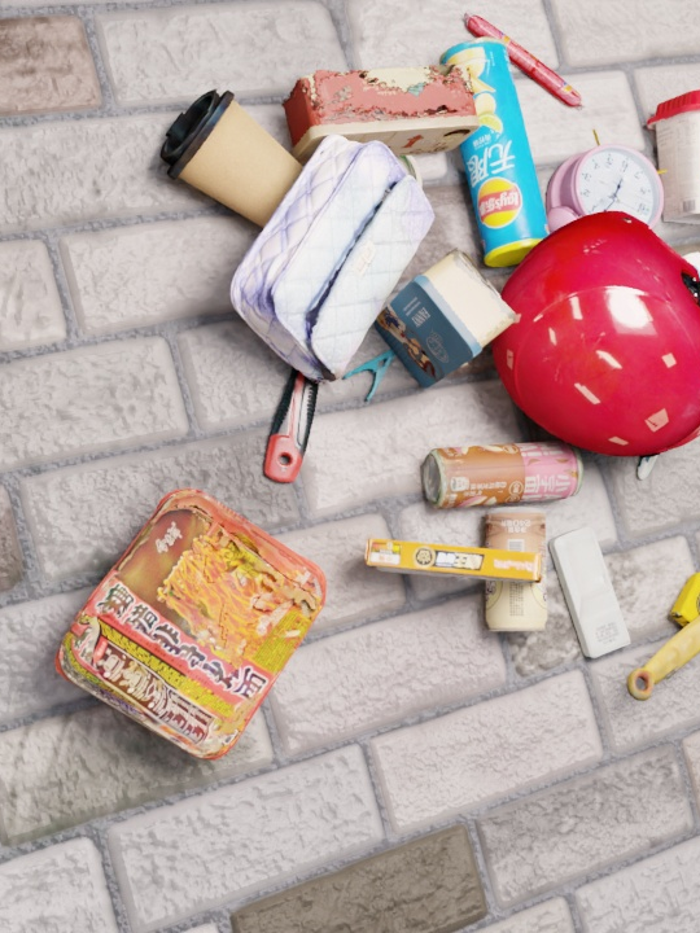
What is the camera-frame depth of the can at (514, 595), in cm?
113.0
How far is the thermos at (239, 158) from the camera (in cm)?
106.6
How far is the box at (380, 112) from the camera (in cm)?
110.3
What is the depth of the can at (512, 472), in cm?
113.8
